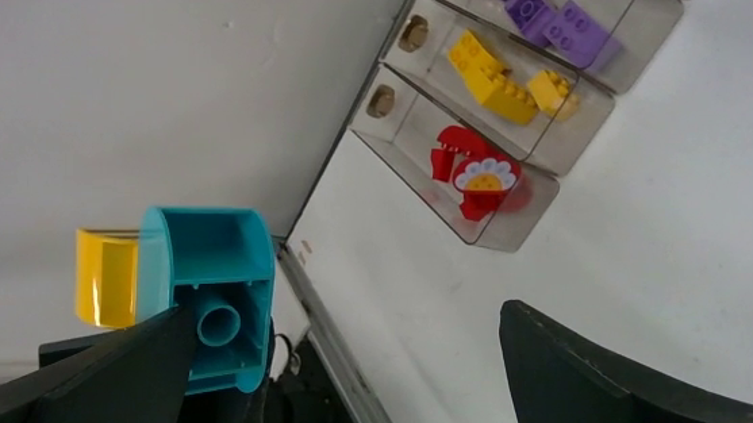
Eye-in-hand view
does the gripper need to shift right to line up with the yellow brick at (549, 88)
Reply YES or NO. YES
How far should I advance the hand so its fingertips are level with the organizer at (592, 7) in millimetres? 358 mm
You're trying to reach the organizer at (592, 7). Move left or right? right
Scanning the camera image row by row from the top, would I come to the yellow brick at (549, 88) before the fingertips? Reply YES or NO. YES
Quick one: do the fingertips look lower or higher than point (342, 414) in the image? higher
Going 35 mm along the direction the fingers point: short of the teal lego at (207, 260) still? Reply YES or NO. NO
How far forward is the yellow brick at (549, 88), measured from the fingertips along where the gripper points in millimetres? 289 mm
